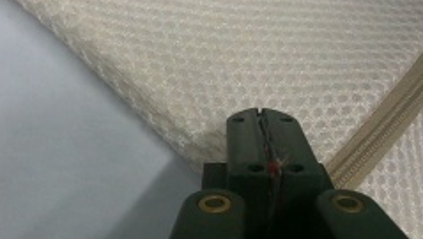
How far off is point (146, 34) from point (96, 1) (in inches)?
0.75

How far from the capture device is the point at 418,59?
135 millimetres

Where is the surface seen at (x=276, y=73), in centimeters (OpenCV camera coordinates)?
(2.1, -1.5, 12.4)

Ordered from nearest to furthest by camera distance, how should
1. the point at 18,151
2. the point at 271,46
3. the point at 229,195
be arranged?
the point at 229,195 < the point at 18,151 < the point at 271,46

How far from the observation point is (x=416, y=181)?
0.12 metres

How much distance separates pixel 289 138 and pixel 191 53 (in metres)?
0.05

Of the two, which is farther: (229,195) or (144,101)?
(144,101)

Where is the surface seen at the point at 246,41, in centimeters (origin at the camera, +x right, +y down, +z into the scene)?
(1.2, -2.6, 12.8)

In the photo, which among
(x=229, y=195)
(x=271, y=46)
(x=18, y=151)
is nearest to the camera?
(x=229, y=195)

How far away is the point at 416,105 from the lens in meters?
0.13

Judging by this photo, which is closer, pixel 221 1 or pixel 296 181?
pixel 296 181

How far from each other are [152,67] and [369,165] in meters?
0.07

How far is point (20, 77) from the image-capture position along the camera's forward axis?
0.11 metres

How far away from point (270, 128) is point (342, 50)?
5.8 cm

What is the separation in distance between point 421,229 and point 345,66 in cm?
5.6

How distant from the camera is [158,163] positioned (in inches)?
4.31

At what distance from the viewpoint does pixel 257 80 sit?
12.2cm

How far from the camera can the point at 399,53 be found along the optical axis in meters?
0.13

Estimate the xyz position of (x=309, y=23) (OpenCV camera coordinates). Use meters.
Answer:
(0.034, -0.034, 0.135)

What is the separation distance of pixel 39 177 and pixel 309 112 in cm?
8.0

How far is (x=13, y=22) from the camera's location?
120 mm

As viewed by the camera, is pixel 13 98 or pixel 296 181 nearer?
pixel 296 181

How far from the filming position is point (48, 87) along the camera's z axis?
0.372 feet
